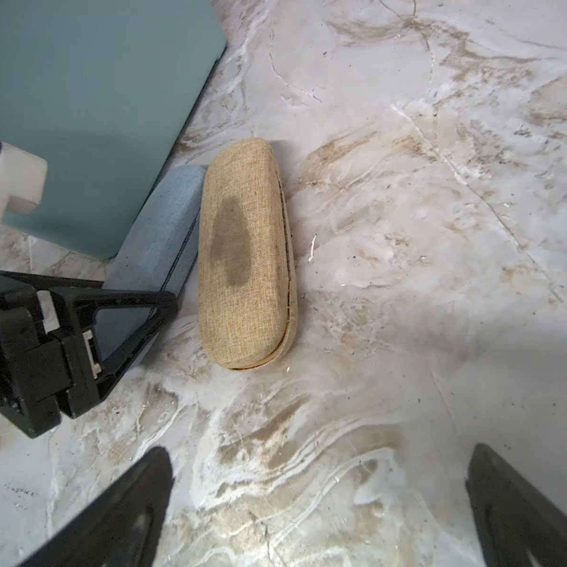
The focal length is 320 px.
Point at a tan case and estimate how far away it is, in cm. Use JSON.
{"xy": [249, 296], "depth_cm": 18.7}
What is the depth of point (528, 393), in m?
0.148
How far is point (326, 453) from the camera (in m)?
0.172
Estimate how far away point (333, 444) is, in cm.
17.2
